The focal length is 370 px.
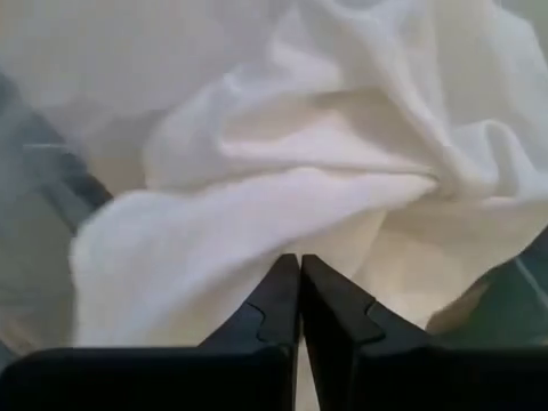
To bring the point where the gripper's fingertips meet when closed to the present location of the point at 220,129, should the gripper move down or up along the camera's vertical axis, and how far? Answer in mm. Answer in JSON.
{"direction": "up", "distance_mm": 47}

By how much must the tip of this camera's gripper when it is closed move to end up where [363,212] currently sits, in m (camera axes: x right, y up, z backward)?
(0.023, 0.017, -0.022)

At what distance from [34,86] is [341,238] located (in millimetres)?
250

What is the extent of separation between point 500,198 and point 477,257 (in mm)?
30

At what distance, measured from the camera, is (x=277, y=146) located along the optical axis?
136 millimetres

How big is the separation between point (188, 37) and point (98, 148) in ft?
0.348

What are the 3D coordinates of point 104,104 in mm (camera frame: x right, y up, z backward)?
(-117, 70, -254)

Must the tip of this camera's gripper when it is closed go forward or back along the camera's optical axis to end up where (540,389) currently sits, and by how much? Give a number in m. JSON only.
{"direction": "back", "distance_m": 0.072}

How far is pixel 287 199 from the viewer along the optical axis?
0.129m

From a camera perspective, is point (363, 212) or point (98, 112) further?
point (98, 112)

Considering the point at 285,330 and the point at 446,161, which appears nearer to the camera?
the point at 285,330

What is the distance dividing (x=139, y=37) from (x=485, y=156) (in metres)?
0.207

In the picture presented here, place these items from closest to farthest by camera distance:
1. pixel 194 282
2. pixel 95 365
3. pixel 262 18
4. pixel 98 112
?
pixel 95 365 → pixel 194 282 → pixel 262 18 → pixel 98 112

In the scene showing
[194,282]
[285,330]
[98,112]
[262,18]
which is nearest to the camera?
[285,330]

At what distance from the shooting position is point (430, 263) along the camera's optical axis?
0.522ft

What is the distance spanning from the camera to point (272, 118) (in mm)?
136

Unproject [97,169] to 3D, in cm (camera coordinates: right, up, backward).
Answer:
(-13.2, 2.7, -27.6)

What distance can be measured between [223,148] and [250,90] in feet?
0.077

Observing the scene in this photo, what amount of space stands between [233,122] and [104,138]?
0.554ft

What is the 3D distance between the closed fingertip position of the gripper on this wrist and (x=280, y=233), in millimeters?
20

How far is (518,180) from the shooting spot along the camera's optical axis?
0.140 meters

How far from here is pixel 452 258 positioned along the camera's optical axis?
16.0 centimetres

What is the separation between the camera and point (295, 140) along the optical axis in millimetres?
138

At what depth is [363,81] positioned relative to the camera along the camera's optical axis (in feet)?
0.447

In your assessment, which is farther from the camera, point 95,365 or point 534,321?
point 534,321

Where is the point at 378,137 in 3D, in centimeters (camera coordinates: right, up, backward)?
(3.9, 2.5, -14.0)

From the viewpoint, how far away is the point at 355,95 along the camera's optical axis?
0.139m
